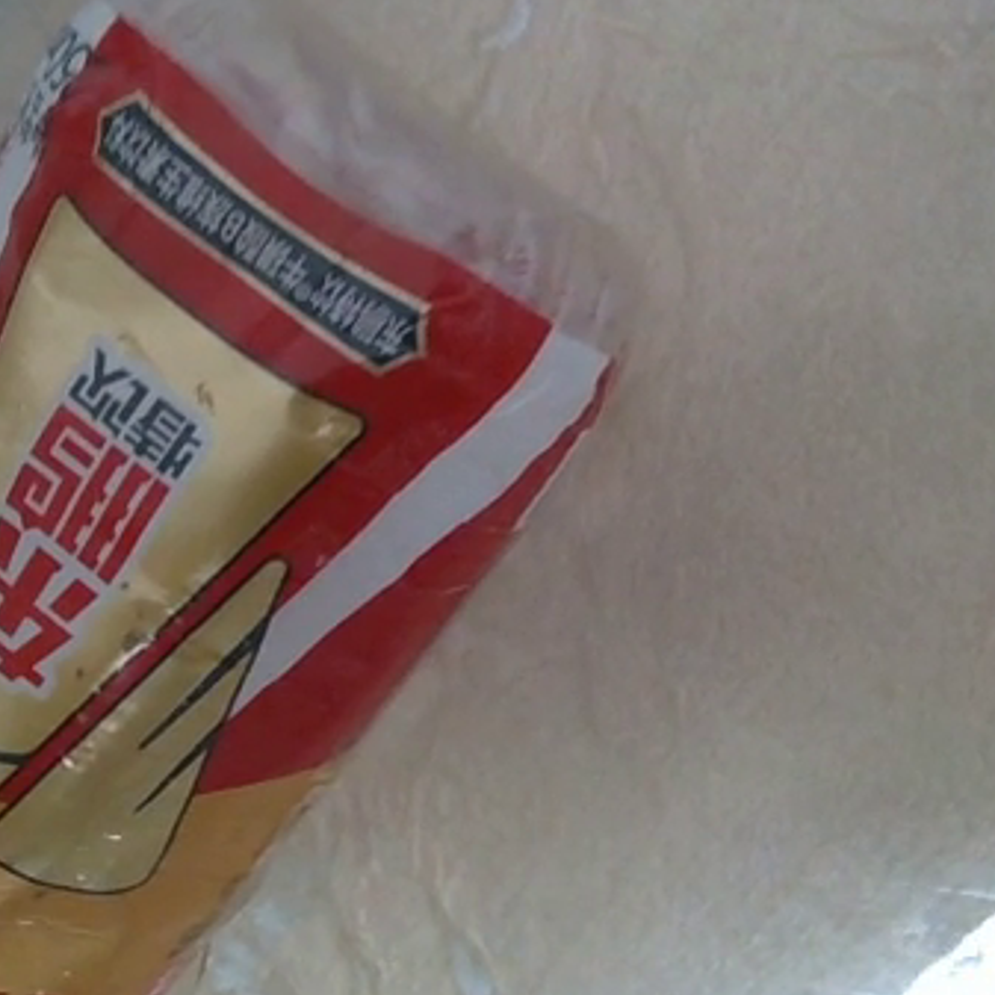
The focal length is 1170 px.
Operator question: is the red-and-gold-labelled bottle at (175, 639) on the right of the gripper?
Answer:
No
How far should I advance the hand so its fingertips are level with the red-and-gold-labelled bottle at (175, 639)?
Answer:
That'd be 0.4 inches.
